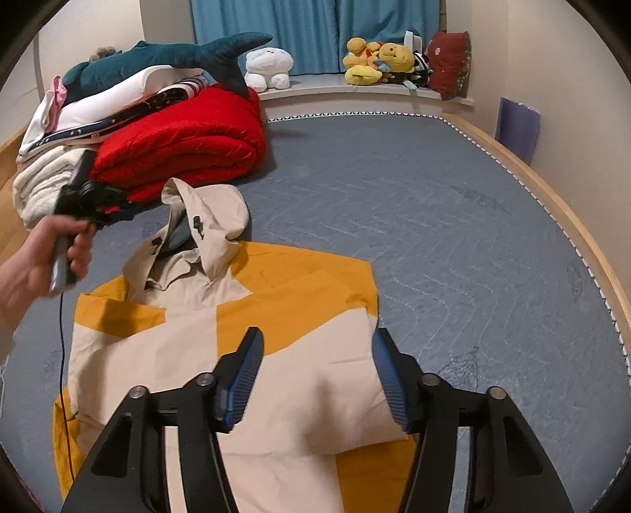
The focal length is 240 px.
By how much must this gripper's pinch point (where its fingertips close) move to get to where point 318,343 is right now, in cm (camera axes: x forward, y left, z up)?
(14.8, -0.1, -5.3)

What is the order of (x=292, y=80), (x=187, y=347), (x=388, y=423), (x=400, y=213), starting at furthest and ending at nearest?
(x=292, y=80), (x=400, y=213), (x=187, y=347), (x=388, y=423)

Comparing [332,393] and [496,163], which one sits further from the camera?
[496,163]

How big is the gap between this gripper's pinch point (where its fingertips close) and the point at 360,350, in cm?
15.0

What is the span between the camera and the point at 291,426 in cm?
23.7

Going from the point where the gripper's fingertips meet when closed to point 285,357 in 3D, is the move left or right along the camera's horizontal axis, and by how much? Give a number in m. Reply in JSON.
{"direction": "left", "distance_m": 0.039}

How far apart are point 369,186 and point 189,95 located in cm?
56.7

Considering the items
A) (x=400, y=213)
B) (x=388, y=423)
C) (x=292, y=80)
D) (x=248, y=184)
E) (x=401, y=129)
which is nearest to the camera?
(x=388, y=423)

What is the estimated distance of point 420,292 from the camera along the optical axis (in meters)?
0.355

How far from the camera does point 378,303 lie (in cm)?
34.1

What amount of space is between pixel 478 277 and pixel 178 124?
70.9 centimetres

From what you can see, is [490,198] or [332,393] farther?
[490,198]

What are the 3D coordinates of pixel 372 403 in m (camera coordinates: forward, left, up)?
(0.230, -0.061, -0.148)

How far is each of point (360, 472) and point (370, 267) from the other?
29.7 cm

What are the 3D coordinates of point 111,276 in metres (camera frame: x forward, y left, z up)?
(0.435, 0.500, -0.022)

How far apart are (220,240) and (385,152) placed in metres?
0.574

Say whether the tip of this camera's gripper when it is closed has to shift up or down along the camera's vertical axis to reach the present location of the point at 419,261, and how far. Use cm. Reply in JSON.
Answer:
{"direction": "up", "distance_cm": 4.7}

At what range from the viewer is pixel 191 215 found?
393 mm

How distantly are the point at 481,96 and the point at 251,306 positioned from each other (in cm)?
134.8

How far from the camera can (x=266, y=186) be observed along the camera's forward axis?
1.908 feet

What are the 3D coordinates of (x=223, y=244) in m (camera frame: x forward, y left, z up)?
(0.347, 0.139, 0.034)

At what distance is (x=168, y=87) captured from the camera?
444mm

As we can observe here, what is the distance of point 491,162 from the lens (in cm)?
64.6

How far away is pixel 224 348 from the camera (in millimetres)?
293

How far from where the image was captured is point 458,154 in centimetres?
67.5

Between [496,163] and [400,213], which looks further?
[496,163]

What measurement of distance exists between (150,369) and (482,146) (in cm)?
119.7
